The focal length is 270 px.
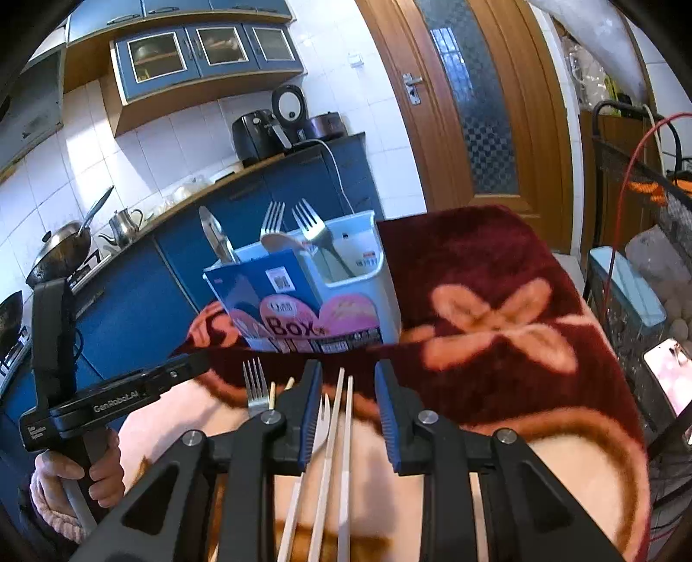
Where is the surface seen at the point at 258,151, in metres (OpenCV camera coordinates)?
(-0.409, -0.692, 1.043)

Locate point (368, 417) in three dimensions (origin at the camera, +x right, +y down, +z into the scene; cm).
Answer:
(1.7, 9.1, 19.2)

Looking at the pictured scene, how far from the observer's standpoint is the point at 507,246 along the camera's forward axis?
305 mm

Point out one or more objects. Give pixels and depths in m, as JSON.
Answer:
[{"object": "holder", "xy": [346, 298], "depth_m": 0.226}]

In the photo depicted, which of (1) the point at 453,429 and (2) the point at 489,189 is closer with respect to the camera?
(1) the point at 453,429

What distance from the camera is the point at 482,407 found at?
16.4cm

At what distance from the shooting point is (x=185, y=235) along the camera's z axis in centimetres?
67.6

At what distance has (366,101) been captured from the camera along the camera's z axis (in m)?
1.18

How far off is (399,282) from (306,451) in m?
0.27

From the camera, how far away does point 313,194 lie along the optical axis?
1.11 metres

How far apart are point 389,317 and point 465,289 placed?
100 millimetres

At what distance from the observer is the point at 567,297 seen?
21.3 centimetres

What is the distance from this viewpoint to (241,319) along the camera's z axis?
272mm

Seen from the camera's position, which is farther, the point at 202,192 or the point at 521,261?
the point at 202,192

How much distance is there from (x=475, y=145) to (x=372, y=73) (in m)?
0.68

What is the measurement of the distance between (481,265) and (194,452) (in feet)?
1.09

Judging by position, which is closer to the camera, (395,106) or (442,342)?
(442,342)

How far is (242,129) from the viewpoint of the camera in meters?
1.00
